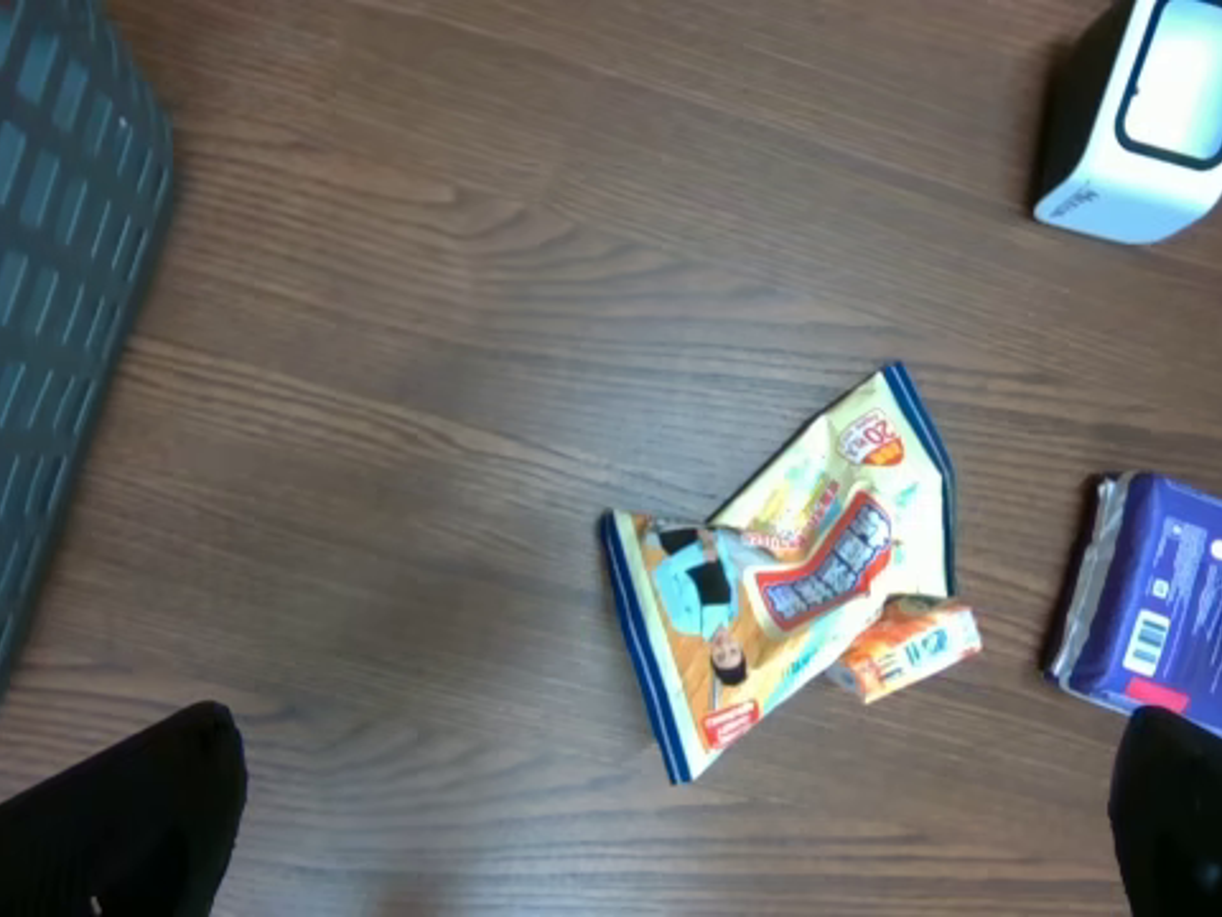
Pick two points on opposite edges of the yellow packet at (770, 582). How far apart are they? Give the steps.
Actual size ~ 19.8 cm
Edges: (632, 656), (954, 486)
Apparent size = sqrt((954 - 632)**2 + (656 - 486)**2) = 364 px
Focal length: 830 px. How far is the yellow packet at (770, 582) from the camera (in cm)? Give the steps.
Distance = focal length * actual size / apparent size = 830 * 19.8 / 364 = 45.1 cm
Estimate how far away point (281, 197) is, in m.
0.433
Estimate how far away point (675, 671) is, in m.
0.400
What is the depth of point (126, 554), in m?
0.413
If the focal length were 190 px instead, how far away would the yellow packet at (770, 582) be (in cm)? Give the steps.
Distance = focal length * actual size / apparent size = 190 * 19.8 / 364 = 10.3 cm
